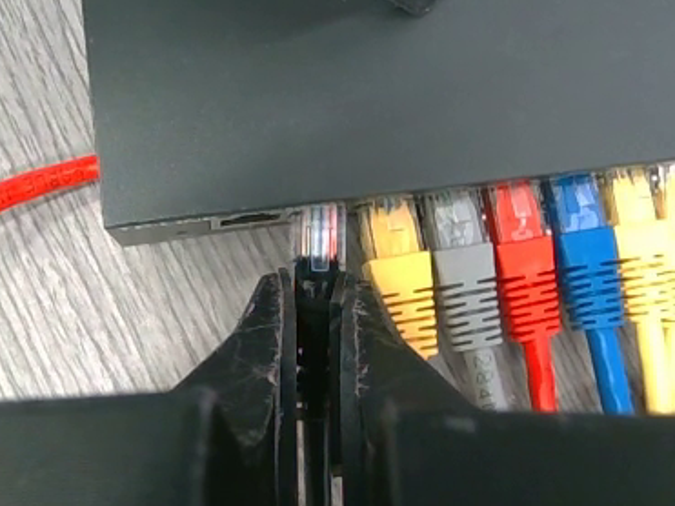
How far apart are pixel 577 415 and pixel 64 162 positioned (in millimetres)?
154

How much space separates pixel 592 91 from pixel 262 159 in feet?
0.24

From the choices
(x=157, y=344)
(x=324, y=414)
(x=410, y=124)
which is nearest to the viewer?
(x=324, y=414)

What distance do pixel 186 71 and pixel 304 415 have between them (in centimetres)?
7.1

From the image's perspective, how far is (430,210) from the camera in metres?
0.15

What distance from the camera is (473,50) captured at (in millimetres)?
150

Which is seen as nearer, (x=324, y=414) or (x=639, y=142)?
(x=324, y=414)

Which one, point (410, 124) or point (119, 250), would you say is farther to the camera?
point (119, 250)

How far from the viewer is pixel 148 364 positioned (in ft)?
0.55

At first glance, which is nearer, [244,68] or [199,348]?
[244,68]

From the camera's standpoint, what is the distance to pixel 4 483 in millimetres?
33

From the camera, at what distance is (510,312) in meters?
0.15

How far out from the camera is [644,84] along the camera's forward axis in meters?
0.15

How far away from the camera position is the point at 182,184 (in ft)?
0.46

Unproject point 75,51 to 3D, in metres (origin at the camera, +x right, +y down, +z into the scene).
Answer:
(-0.064, -0.049, 0.171)

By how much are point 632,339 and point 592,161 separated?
0.156ft

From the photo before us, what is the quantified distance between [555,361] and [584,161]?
53mm

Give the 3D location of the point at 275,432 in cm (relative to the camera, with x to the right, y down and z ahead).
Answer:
(-0.7, 2.0, 8.0)

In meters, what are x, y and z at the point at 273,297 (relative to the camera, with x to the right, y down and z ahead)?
(-0.012, 0.008, 0.131)

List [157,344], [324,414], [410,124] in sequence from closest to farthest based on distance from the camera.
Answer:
[324,414]
[410,124]
[157,344]

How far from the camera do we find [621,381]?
15.8 cm

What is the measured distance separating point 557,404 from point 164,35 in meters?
0.12

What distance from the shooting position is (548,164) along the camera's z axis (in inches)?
5.90
